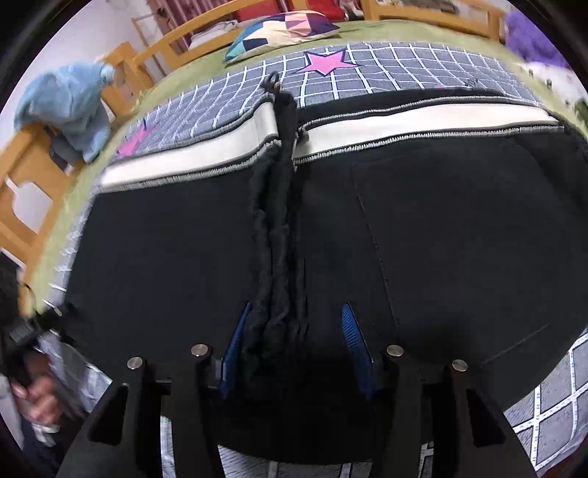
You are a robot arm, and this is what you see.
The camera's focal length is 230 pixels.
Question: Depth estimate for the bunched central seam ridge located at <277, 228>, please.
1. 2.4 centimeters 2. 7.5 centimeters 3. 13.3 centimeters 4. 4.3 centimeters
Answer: 3

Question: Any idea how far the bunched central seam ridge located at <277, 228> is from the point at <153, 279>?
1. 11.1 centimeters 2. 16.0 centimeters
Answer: 1

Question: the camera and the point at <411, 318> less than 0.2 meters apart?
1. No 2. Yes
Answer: 2

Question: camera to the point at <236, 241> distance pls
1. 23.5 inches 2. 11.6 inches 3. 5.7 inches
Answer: 3

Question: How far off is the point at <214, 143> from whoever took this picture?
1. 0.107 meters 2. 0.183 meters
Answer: 2

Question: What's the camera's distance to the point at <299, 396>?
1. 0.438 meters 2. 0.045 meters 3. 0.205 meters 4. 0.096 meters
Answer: 4

